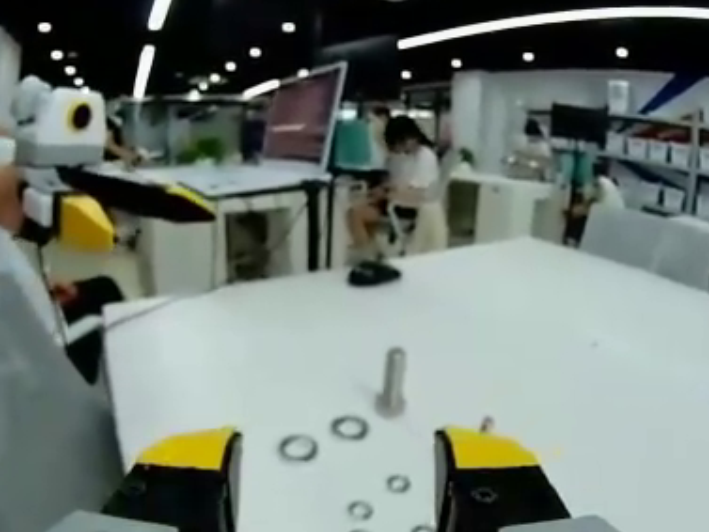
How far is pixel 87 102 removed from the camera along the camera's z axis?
25.8 cm

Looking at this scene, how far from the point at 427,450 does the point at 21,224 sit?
15.40 inches

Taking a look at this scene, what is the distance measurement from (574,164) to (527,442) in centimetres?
362.1

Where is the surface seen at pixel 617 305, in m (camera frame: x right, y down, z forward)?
(0.525, 0.080, 0.665)

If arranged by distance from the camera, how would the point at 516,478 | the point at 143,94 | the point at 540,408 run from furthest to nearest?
1. the point at 143,94
2. the point at 540,408
3. the point at 516,478

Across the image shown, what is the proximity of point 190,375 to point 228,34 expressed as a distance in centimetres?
112.2

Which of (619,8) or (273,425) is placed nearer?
(273,425)

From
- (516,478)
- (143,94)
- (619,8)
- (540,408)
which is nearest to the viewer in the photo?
(516,478)

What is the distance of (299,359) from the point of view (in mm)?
458

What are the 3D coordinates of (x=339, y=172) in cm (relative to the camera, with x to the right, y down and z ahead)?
(-8.0, -52.6, 218.9)

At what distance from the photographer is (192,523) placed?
63mm

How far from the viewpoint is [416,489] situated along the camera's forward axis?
0.901ft

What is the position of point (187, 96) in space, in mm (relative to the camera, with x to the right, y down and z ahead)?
(-2105, -2168, 4436)

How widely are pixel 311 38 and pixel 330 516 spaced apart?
1109 millimetres

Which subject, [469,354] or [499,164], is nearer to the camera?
[469,354]

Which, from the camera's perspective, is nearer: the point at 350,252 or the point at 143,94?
the point at 350,252

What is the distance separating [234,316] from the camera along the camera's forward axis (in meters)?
0.556

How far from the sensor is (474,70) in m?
4.829

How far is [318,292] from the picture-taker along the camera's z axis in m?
0.669

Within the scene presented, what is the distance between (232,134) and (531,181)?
11.195ft

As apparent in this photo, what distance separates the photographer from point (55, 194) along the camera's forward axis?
0.204 metres

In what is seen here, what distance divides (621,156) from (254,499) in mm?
5120

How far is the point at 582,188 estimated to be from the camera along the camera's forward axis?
3312 mm
